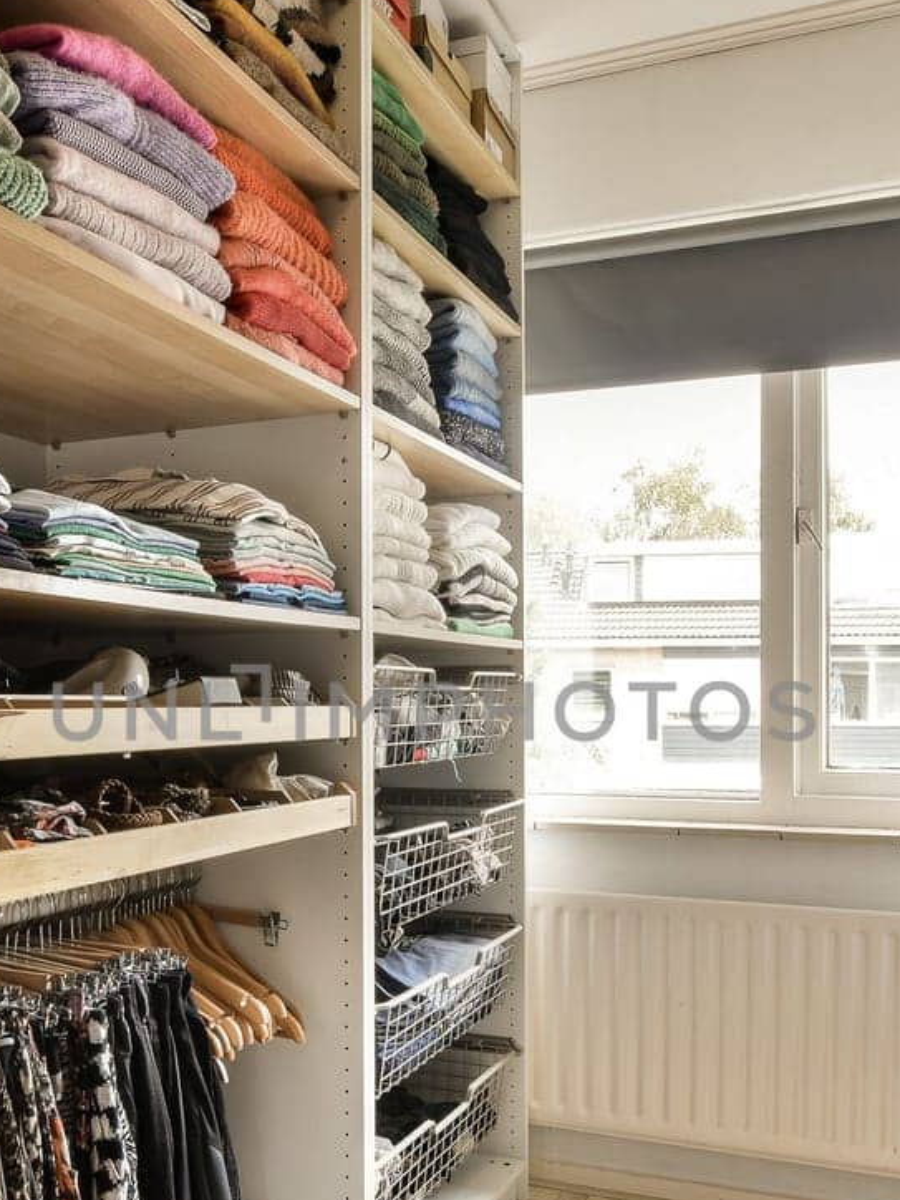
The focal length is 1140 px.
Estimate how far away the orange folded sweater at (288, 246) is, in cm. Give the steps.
Edge pixels: (217, 224), (340, 270)
Physical span ≈ 17.3 cm
Span in pixels = √((340 − 217)² + (270 − 224)²) = 131 px
Depth = focal length × physical span / span in pixels = 1140 × 17.3 / 131 = 150.5 cm
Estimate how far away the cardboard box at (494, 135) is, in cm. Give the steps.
Edge pixels: (474, 89), (515, 183)
Physical span ≈ 20.8 cm
Span in pixels = √((515 − 474)² + (183 − 89)²) = 103 px
Depth = focal length × physical span / span in pixels = 1140 × 20.8 / 103 = 230.2 cm
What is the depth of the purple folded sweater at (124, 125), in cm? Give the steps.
Edge pixels: (16, 82), (234, 186)
Physical span ≈ 26.2 cm
Span in pixels = √((234 − 16)² + (186 − 82)²) = 242 px
Depth = focal length × physical span / span in pixels = 1140 × 26.2 / 242 = 123.4 cm
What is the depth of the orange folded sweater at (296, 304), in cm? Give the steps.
Edge pixels: (232, 278), (352, 336)
Physical span ≈ 18.1 cm
Span in pixels = √((352 − 232)² + (336 − 278)²) = 133 px
Depth = focal length × physical span / span in pixels = 1140 × 18.1 / 133 = 155.1 cm
